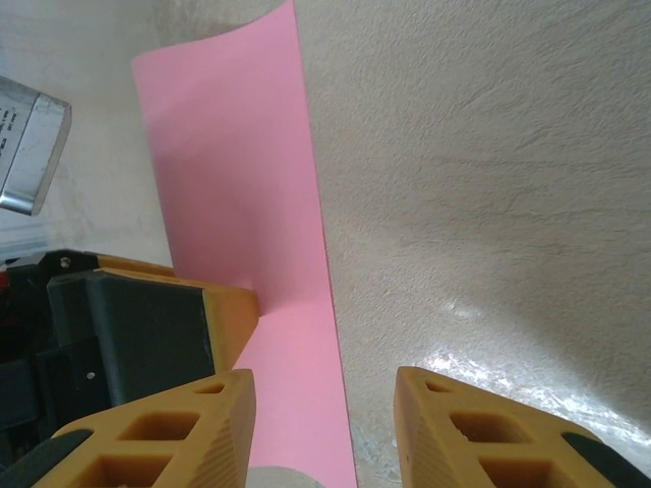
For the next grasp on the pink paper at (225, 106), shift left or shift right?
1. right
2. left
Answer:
2. left
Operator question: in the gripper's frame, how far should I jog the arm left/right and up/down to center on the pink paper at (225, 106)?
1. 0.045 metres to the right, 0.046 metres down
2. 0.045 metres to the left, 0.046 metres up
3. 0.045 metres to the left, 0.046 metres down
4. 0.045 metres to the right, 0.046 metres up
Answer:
2. 0.045 metres to the left, 0.046 metres up
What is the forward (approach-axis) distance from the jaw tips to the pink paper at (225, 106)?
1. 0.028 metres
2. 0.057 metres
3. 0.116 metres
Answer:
3. 0.116 metres
